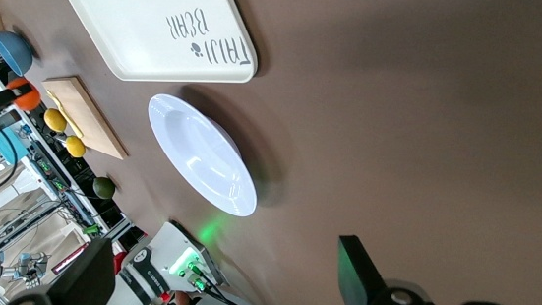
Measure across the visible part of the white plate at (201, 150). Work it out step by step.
Physical span ≈ 21.1 cm
Opposite edges: (150, 100), (255, 205)
Span in pixels = sqrt((255 - 150)^2 + (205 - 100)^2) = 148 px
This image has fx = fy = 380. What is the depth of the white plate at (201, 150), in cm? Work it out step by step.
Distance from the camera = focal length * physical span / span in pixels = 380 * 21.1 / 148 = 54.2 cm
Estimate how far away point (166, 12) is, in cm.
45.1
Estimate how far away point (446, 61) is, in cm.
25.3
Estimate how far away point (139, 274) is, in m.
0.935
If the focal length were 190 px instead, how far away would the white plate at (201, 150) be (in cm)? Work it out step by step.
Distance from the camera = focal length * physical span / span in pixels = 190 * 21.1 / 148 = 27.1 cm
